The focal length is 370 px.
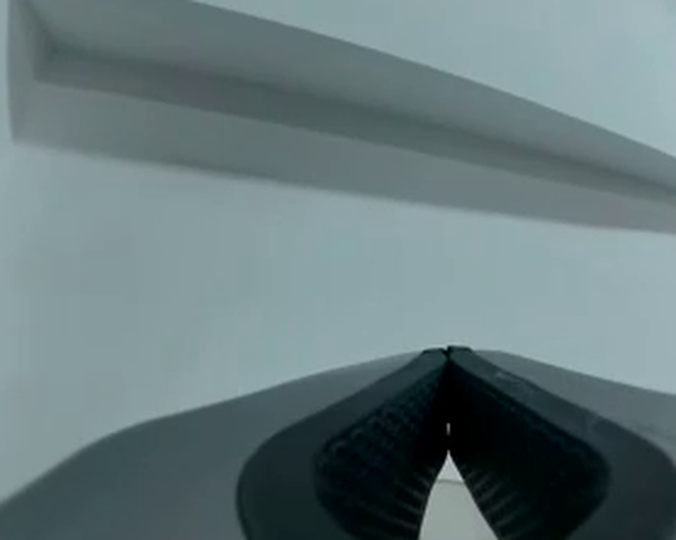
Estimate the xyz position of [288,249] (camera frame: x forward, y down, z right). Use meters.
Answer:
(0.521, -0.027, -0.069)

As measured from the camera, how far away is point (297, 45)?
413 millimetres

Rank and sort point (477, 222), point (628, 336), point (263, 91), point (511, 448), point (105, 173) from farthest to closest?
1. point (628, 336)
2. point (477, 222)
3. point (263, 91)
4. point (105, 173)
5. point (511, 448)

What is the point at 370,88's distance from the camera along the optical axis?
501 millimetres

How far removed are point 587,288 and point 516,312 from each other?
210 mm

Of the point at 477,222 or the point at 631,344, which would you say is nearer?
the point at 477,222

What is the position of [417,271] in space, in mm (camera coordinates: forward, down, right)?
(567, 4, 121)

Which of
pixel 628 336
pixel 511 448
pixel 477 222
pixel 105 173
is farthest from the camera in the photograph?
pixel 628 336

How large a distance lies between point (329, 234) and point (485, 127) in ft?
1.121

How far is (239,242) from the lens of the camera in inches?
19.87

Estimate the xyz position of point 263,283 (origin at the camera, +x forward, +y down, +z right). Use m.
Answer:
(0.508, 0.019, -0.098)

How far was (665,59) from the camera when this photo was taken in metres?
0.672

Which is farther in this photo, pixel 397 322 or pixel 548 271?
pixel 548 271

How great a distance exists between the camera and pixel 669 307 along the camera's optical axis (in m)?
0.746

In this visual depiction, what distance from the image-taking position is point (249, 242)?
0.508 meters

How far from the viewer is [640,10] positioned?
2.221 feet

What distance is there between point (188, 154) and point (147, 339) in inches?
9.56

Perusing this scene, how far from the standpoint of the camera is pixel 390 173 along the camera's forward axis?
1.866ft

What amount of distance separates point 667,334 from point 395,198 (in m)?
0.826

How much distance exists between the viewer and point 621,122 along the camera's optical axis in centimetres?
54.0

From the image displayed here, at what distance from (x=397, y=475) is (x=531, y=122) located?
24.80 inches

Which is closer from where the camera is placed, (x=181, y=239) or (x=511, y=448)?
(x=511, y=448)

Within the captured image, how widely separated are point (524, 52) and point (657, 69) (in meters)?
0.596
